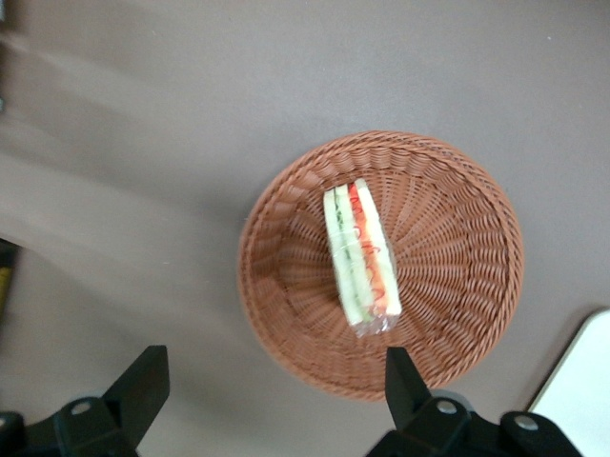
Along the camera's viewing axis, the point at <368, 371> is 43 centimeters out.
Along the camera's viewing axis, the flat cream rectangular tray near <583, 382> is 46 centimeters out.
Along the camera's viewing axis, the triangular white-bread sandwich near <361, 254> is 34 centimeters out.
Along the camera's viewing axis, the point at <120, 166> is 42 centimeters out.
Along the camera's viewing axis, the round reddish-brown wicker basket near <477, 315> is 41 centimeters out.
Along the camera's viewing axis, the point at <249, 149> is 41 centimeters out.
